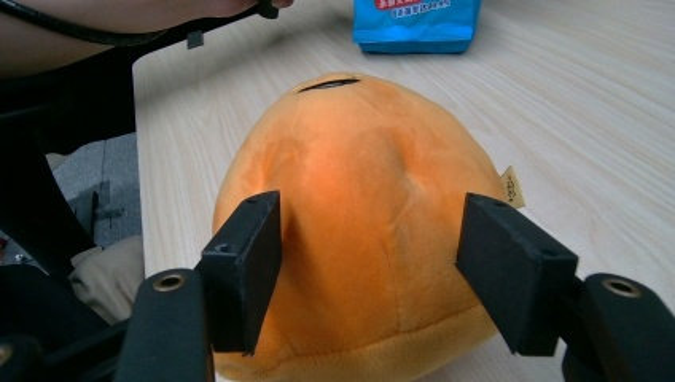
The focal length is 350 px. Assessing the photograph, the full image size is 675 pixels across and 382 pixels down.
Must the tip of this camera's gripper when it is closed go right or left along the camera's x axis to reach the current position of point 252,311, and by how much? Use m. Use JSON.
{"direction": "left", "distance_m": 0.027}

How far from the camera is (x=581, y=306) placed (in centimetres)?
6.3

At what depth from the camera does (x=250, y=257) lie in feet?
0.234

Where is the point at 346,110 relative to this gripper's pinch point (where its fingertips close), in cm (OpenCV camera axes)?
(-0.6, -3.3, 0.4)

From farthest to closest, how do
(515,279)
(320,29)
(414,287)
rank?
(320,29)
(414,287)
(515,279)

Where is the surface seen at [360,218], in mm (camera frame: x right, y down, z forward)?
(6, 8, 95)

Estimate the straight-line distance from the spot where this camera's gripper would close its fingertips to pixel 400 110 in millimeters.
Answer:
41

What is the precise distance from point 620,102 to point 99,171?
1.671m

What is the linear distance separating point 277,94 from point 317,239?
0.269 metres

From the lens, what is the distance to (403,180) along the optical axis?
0.102 metres

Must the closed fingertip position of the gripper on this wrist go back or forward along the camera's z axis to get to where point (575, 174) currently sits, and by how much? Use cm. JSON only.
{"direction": "forward", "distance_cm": 10.3}

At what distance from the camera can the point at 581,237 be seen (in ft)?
0.616

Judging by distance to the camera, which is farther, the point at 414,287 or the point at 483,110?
the point at 483,110

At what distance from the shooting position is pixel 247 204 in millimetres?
89

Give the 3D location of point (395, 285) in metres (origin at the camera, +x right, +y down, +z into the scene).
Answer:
(0.016, 0.026, 0.094)

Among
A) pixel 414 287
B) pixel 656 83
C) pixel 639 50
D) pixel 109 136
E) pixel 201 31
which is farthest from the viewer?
pixel 109 136

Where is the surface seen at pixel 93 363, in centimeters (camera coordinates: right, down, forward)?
(-4.3, 3.1, 6.1)

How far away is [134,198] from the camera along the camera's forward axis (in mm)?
1283

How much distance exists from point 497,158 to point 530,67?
0.117 metres

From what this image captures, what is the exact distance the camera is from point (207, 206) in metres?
0.253

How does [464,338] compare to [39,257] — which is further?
[39,257]

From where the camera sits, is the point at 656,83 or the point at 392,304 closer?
the point at 392,304

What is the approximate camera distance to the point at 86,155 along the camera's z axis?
151.2cm

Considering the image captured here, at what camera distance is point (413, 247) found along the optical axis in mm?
96

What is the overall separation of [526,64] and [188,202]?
0.303 m

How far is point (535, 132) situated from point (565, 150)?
0.024 metres

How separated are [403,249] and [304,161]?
1.49 inches
